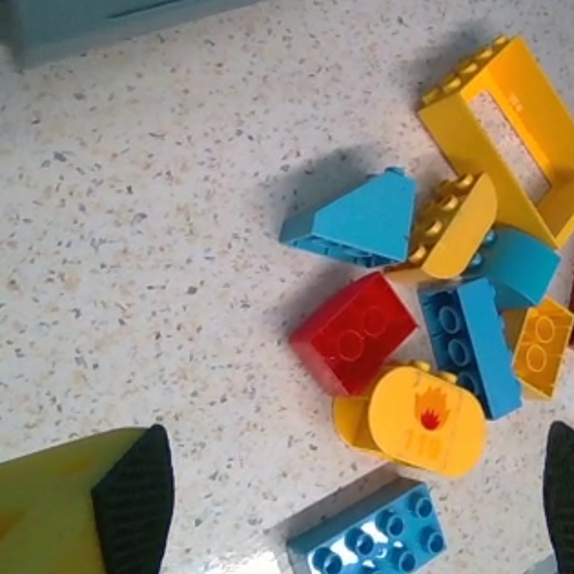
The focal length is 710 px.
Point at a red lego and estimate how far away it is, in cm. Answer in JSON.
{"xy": [343, 343], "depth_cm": 30.1}
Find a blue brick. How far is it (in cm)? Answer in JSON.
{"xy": [363, 551], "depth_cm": 28.9}
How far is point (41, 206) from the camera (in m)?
0.269
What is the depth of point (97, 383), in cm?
26.8
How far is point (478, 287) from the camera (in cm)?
33.0
